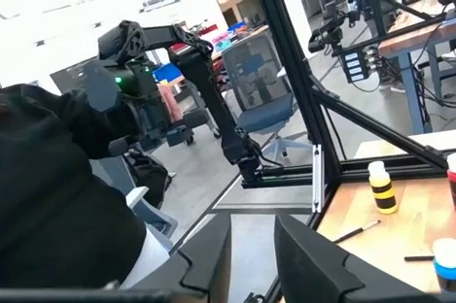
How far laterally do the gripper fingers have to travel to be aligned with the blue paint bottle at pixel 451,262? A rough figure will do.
24 cm to the right.
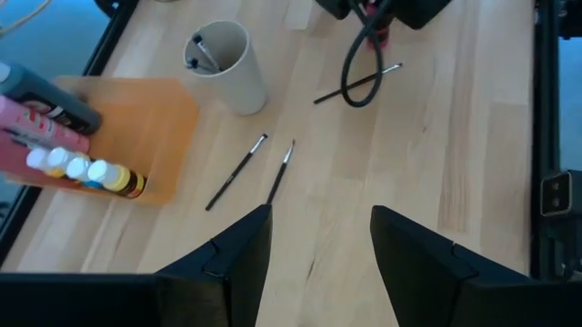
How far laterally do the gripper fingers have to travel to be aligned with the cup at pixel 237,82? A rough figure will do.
8 cm to the left.
